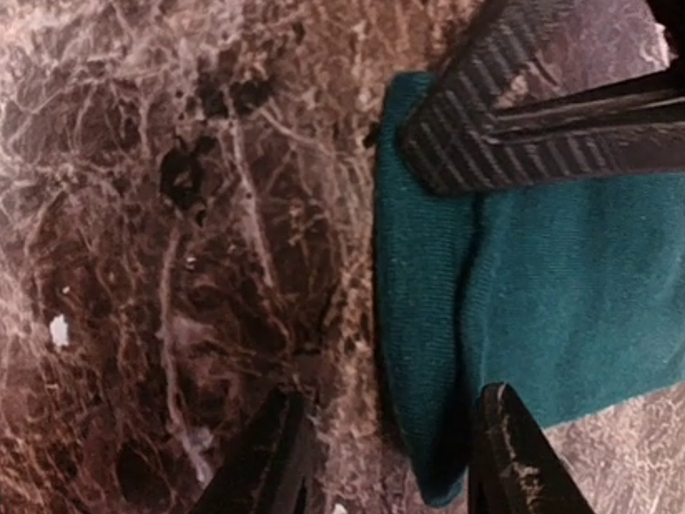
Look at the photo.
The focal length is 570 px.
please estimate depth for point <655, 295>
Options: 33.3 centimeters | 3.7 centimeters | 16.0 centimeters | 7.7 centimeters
16.0 centimeters

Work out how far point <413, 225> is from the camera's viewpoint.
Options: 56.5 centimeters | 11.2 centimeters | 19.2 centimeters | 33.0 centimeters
11.2 centimeters

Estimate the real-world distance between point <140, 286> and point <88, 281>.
0.9 centimeters.

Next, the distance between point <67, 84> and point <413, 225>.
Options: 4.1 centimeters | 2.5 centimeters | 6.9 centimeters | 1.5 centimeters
6.9 centimeters

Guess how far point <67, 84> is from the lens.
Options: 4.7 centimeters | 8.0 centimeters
8.0 centimeters

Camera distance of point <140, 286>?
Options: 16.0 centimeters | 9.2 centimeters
9.2 centimeters

